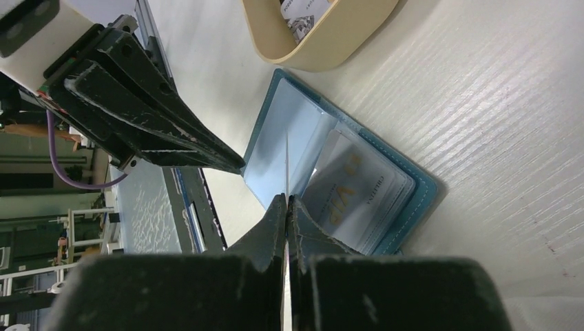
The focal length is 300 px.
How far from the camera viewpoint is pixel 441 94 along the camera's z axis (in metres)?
0.143

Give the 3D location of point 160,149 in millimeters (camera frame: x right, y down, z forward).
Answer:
(-102, -13, 233)

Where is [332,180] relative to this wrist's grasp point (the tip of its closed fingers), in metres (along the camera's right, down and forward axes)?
(0.027, -0.008, 0.034)

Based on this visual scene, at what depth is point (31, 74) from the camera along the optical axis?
0.562 ft

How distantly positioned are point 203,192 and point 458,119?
0.299 m

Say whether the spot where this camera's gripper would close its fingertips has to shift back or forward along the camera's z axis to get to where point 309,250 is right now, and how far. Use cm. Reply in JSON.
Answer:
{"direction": "back", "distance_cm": 7.0}

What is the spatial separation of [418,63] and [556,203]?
0.086 meters

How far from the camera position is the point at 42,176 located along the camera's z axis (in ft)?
16.539

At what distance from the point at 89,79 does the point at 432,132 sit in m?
0.194

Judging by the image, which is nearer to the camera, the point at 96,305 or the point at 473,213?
the point at 96,305

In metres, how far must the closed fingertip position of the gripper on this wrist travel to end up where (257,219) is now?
0.128

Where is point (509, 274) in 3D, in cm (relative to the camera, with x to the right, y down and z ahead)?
(9.0, 4.4, 12.1)

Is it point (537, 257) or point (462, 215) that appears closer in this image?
point (537, 257)

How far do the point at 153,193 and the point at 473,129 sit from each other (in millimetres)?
521

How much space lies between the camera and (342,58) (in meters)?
0.180

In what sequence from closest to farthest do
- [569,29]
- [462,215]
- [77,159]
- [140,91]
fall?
[569,29] → [462,215] → [140,91] → [77,159]

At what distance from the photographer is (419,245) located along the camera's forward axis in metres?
0.150

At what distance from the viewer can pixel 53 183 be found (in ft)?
16.669

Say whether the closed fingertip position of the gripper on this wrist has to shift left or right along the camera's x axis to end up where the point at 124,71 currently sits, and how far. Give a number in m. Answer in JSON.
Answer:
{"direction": "left", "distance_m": 0.106}

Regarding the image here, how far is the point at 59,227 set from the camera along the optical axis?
4.914 meters

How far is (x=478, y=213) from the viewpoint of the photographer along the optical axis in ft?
0.426

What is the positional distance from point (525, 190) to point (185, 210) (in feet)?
1.218

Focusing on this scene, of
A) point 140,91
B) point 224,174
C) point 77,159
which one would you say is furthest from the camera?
point 77,159

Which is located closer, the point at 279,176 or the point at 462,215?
the point at 462,215

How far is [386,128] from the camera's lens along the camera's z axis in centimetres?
16.7

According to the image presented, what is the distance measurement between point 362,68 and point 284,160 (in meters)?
0.085

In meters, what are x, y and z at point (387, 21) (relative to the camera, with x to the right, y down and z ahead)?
(0.054, -0.081, 0.167)
